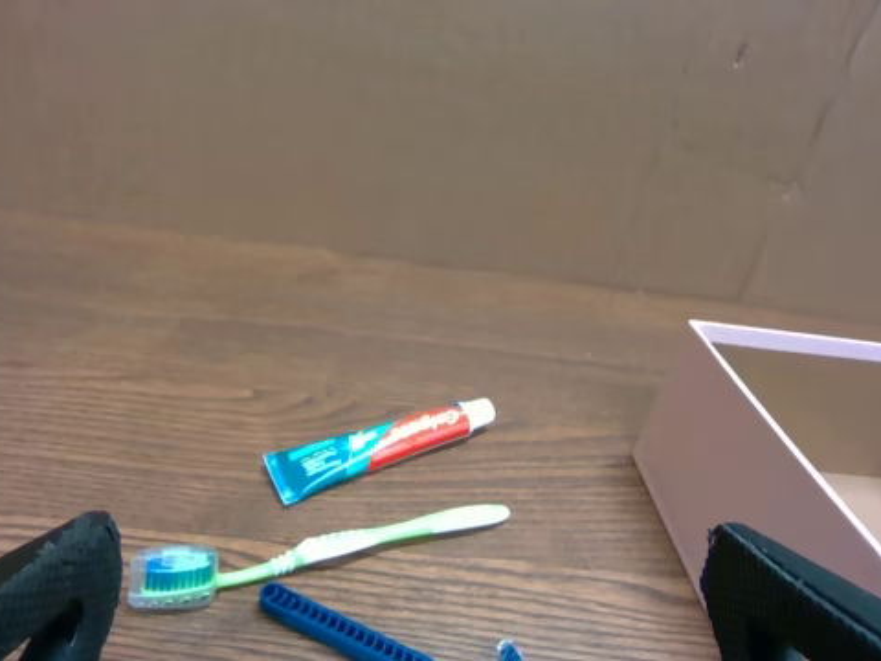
If someone wants the gripper to back off from the toothpaste tube, which way, right or left, should they move it in the camera's view?
Right.
Turned upside down, would this picture show the toothpaste tube on the gripper's right?
Yes.
